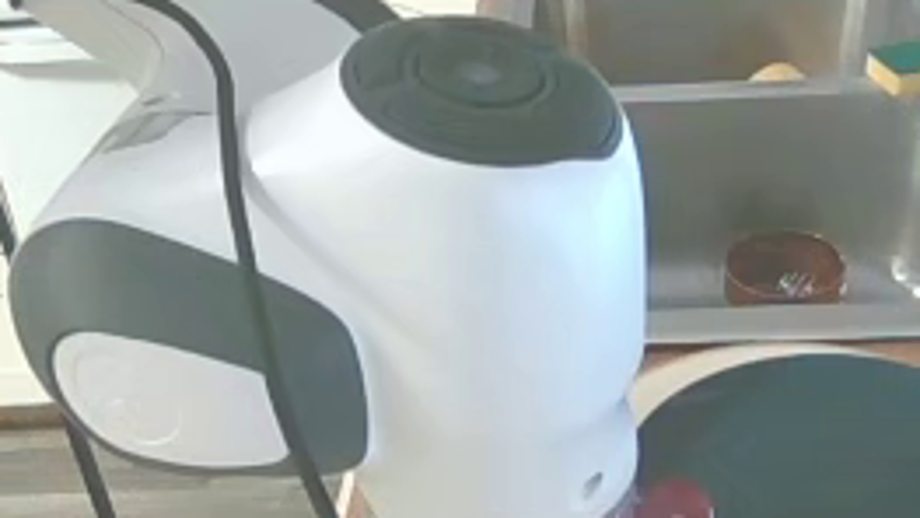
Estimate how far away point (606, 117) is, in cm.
33.9
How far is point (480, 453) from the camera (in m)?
0.365
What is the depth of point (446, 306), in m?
0.335
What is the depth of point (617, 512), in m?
0.402
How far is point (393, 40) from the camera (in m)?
0.344
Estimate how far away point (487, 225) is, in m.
0.323
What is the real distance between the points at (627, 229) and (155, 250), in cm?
12.1
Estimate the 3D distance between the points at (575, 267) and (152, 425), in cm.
12.6
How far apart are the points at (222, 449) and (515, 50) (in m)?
0.132
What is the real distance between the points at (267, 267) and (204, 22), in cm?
12.8
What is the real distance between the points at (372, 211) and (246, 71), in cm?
10.1
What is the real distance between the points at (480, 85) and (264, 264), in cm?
7.1
